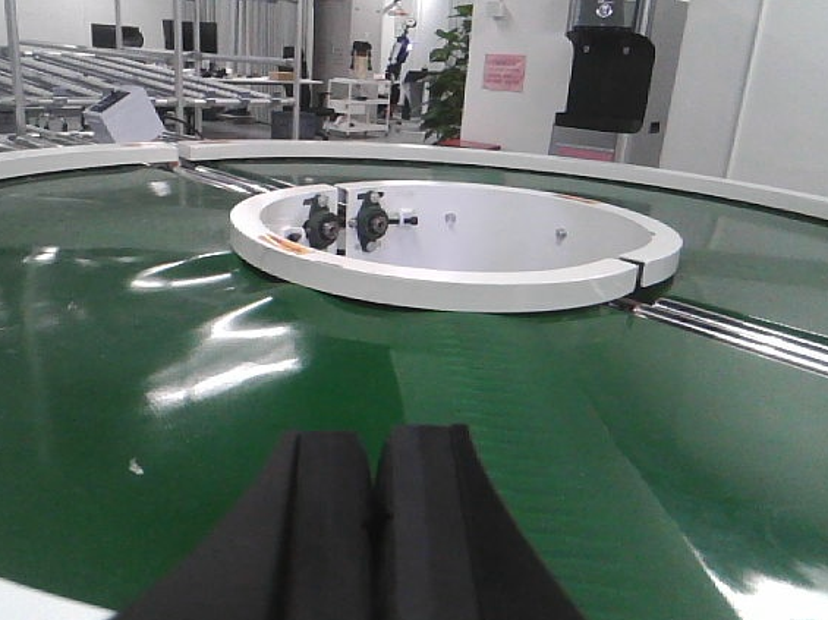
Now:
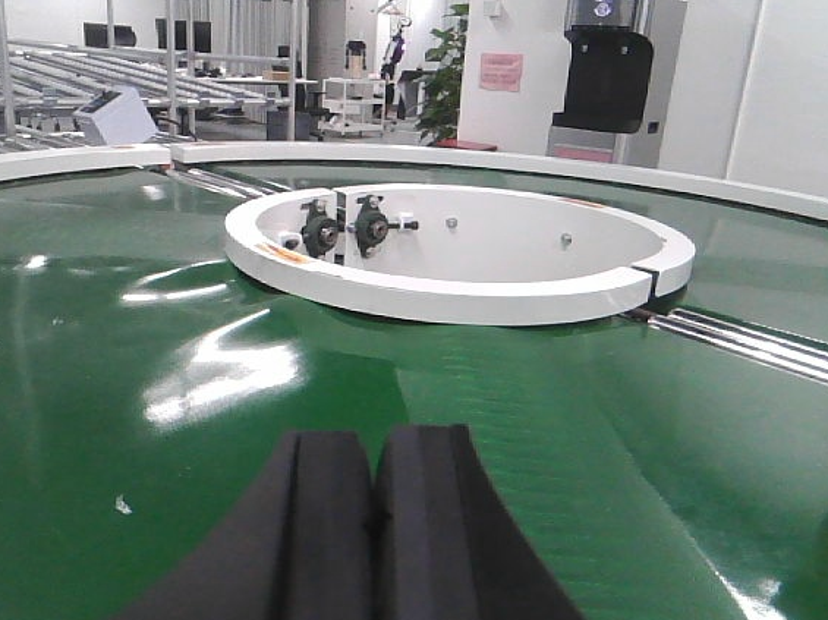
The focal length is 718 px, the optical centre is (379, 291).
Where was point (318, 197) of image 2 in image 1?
[320, 192]
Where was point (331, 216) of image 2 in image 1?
[333, 211]
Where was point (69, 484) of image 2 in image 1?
[86, 448]
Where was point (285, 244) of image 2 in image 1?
[287, 236]
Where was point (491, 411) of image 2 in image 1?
[478, 389]
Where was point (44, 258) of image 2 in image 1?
[56, 249]
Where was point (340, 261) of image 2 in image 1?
[341, 254]
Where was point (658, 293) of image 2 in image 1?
[644, 284]
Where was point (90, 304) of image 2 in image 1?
[99, 291]
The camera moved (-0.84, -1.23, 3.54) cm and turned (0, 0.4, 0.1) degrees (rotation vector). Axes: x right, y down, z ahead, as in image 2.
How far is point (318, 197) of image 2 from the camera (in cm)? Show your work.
Match in image 1: (320, 192)
Lens distortion: small
With the camera's turn undone = (320, 192) rotated by (0, -0.4, -0.1) degrees = (315, 192)
Shift in y = 192 - 197 = -5 px, too small to triangulate
Depth ≈ 108.2 cm
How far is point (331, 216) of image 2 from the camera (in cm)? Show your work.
Match in image 1: (333, 211)
Lens distortion: small
With the camera's turn undone = (333, 211) rotated by (0, -0.4, -0.1) degrees = (328, 211)
Shift in y = 211 - 216 = -5 px, too small to triangulate
Depth ≈ 110.7 cm
